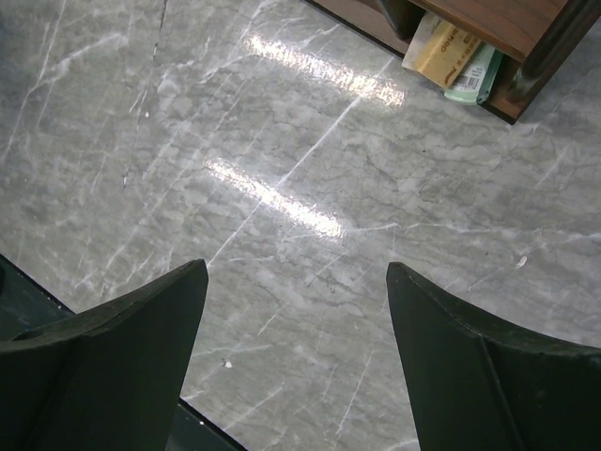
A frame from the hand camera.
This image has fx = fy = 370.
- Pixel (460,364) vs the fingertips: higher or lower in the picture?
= lower
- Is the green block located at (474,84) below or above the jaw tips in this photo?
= above
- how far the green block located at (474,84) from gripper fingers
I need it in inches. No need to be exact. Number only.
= 6
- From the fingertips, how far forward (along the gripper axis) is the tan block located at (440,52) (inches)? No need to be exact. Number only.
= 4
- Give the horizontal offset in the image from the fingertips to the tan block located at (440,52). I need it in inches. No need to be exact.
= right by 3
